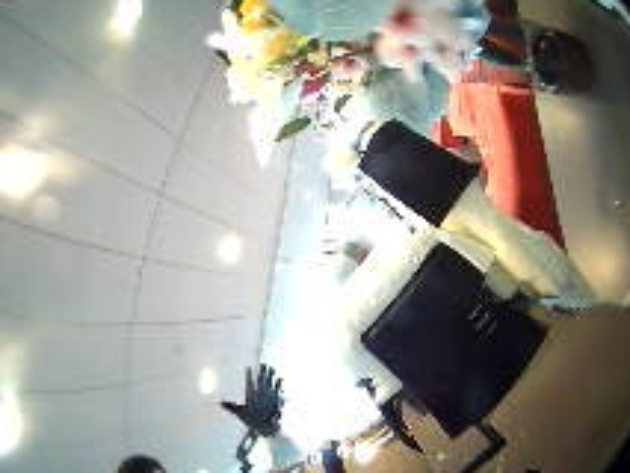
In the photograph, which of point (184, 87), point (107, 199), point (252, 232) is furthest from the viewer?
point (252, 232)

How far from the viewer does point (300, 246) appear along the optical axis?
3229 mm

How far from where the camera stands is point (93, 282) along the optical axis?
97.3 centimetres

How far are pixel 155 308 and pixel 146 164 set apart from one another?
1136 millimetres

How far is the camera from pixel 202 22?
1455 mm

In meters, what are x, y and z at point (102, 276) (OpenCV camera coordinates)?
(-1.358, 0.296, 1.033)

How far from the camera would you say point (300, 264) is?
3.167 meters

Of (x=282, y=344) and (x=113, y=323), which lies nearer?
(x=113, y=323)

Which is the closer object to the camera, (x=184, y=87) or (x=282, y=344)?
(x=184, y=87)

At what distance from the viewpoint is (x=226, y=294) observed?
223.4 cm

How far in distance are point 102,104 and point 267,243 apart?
2.386 m

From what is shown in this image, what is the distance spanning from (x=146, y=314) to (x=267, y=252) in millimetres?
1755

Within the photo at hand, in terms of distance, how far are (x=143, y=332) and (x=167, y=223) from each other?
901mm

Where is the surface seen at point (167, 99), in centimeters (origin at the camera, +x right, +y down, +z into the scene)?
(-114.7, -110.0, 132.4)

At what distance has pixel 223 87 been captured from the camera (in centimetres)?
188.5

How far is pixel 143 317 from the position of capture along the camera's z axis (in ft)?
4.392

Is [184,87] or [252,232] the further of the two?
[252,232]

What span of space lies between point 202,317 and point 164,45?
2521mm

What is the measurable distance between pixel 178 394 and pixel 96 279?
141.2 cm

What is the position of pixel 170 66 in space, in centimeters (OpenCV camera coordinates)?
(-115.0, -141.3, 127.1)

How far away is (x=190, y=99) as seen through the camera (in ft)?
5.056

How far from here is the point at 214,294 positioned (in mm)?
2073

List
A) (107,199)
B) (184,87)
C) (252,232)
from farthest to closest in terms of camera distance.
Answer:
(252,232), (184,87), (107,199)
